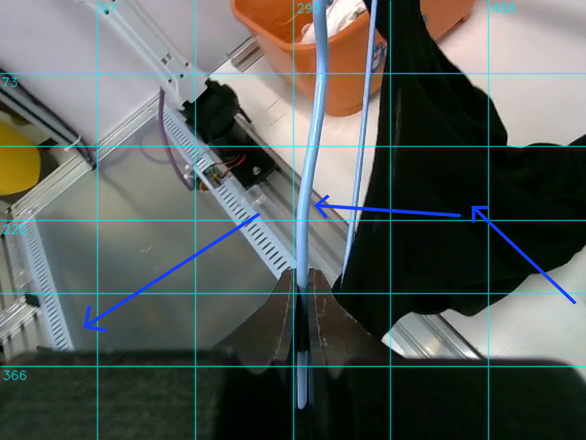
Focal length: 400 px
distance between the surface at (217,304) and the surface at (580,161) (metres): 0.515
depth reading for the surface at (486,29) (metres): 0.664
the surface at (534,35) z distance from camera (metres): 0.623
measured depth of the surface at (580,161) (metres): 0.458
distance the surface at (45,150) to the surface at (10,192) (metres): 0.282
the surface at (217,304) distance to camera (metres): 0.601
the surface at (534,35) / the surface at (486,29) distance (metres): 0.077
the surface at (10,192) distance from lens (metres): 2.066
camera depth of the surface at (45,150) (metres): 2.170
